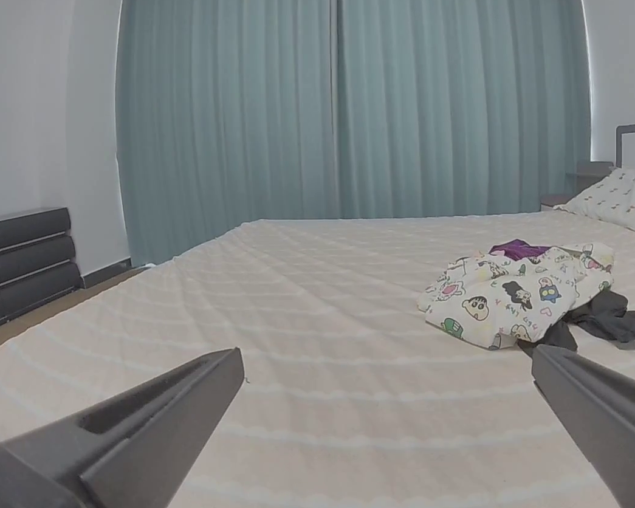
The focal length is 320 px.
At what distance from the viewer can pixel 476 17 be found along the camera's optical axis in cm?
136.5

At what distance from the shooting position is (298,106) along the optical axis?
176.8 centimetres

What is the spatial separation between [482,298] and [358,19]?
1.81 m

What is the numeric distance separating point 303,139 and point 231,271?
46.39 inches

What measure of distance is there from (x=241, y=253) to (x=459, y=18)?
5.777 feet

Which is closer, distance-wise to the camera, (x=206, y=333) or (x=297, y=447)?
(x=297, y=447)

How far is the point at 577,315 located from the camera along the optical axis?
1.390ft

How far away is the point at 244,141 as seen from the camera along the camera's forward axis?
1911 millimetres

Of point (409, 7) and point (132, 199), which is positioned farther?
point (132, 199)

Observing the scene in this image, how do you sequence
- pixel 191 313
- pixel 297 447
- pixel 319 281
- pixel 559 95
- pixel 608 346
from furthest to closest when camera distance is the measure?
pixel 559 95
pixel 319 281
pixel 191 313
pixel 608 346
pixel 297 447

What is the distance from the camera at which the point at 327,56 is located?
164.4cm

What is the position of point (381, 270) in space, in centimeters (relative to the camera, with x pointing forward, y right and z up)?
(81.8, 16.6, -4.4)

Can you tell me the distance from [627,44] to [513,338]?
5.802 feet

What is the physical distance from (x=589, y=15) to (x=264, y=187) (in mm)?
2360

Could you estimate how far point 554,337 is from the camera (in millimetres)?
396

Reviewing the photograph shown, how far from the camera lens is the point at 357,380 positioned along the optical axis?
1.396 feet

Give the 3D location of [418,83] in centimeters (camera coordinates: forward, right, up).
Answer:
(157.4, 55.8, 97.9)

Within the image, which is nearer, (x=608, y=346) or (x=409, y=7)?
(x=608, y=346)

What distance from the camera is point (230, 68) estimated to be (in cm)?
180.2

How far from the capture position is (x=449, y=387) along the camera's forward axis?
38.1 centimetres

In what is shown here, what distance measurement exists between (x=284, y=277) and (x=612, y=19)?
209.4 cm

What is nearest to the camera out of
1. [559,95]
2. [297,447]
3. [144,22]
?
[297,447]

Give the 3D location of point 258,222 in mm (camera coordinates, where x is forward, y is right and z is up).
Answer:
(1581, -295, 151)
